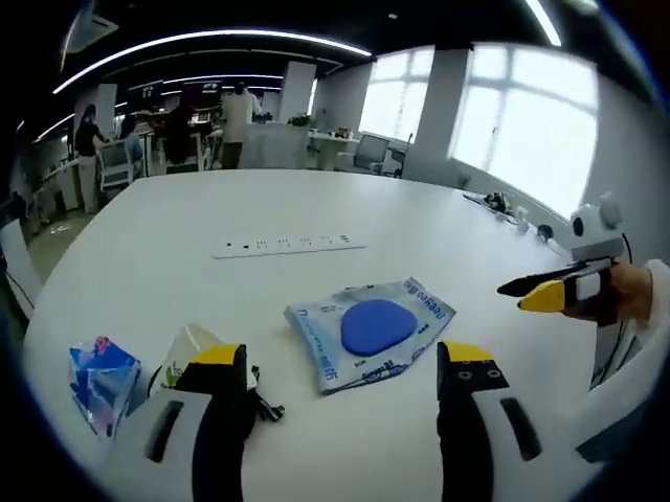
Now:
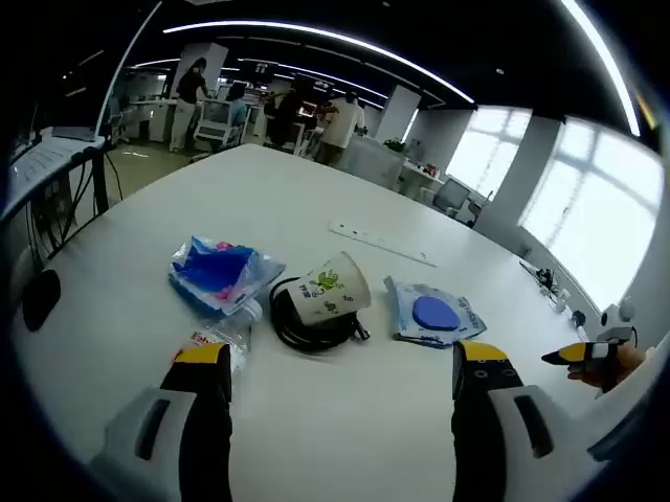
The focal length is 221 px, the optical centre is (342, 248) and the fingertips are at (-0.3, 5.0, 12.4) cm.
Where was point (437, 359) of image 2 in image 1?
[392, 392]
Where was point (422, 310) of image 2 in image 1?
[354, 331]
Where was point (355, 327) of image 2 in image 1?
[261, 408]
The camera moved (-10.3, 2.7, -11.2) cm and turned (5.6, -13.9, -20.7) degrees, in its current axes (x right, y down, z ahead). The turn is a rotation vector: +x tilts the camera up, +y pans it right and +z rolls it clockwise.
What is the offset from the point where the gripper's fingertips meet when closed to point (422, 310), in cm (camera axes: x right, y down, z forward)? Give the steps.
Same point in image 1: (354, 331)
Lens distortion: small
Corrected for the turn = (354, 331) rotated by (-5.6, 13.9, 20.7) degrees = (373, 368)
Shift in y = 368 − 310 = 58 px
Pixels from centre = 368 − 248 = 120 px
Depth = (focal length × move down − pixels from centre × move ahead) ÷ shift = (221 × 2.7 − 120 × (-11.2)) ÷ 58 = (596.7 − (-1344)) ÷ 58 = 1940.7 ÷ 58 = 33.5 cm
Right of the camera ≈ 13.1 cm
Down from the camera ≈ 10.1 cm
From the fingertips = (right, down, depth) − fingertips = (13.1, 10.1, 33.5) − (-0.3, 5.0, 12.4) = (13.4, 5.1, 21.1) cm
Would the fingertips close on that exact spot? no
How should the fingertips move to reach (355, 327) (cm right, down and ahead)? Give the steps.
Same point in image 1: (261, 408)
Lens distortion: too large to triangulate
Estimated depth ≈ 26.3 cm
Right of the camera ≈ 1.6 cm
Down from the camera ≈ 10.0 cm
From the fingertips = (right, down, depth) − fingertips = (1.6, 10.0, 26.3) − (-0.3, 5.0, 12.4) = (1.9, 5.0, 13.9) cm
Would the fingertips close on that exact spot? no
